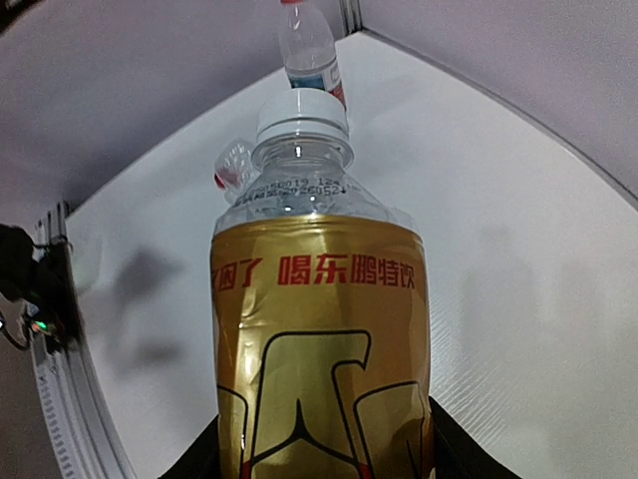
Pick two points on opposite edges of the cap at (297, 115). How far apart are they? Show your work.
Actual span ≈ 2.8 cm
Edges: (258, 116), (345, 115)
Span in pixels = sqrt((345 - 258)^2 + (116 - 115)^2) = 87 px
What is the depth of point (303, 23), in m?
0.33
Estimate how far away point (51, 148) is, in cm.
48.3
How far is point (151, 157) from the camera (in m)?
0.56
